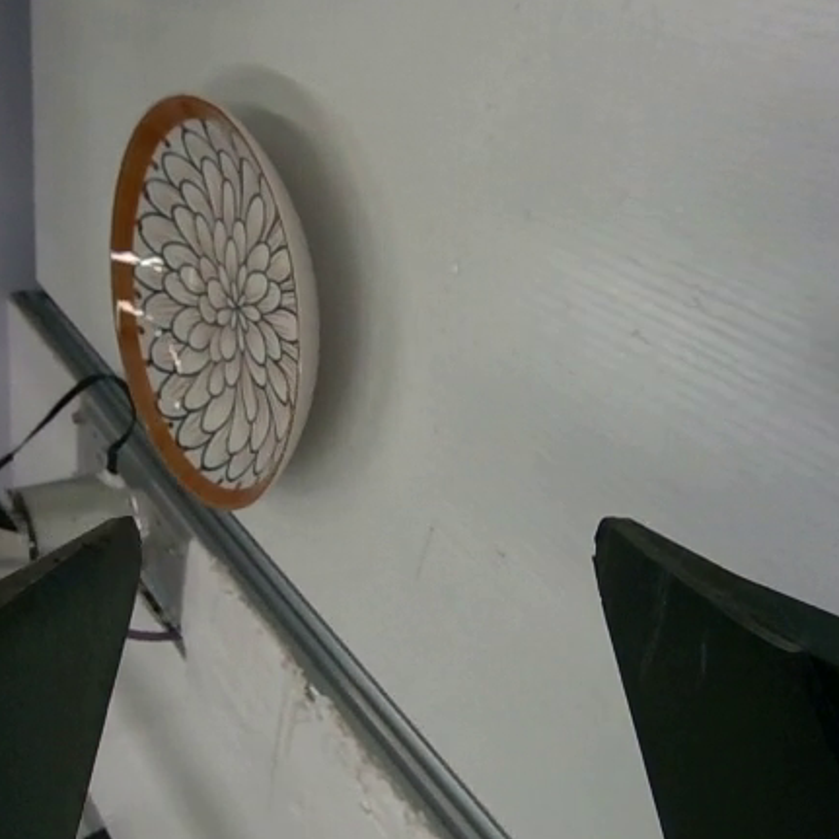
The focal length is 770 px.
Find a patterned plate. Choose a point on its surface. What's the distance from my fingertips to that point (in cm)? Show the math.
Where the fingertips would meet: at (363, 540), depth: about 14.9 cm
Patterned plate: at (215, 289), depth: about 40.8 cm
Forward = object depth - fingertip depth = 40.8 - 14.9 = 25.9 cm
Right of the fingertips: about -8.2 cm
Down from the fingertips: about -9.3 cm
Straight-line distance = sqrt(forward^2 + right^2 + down^2) = sqrt(25.9^2 + (-8.2)^2 + (-9.3)^2) = 28.7 cm
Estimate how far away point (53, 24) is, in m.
0.555
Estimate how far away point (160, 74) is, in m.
0.435
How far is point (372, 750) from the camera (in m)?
0.378
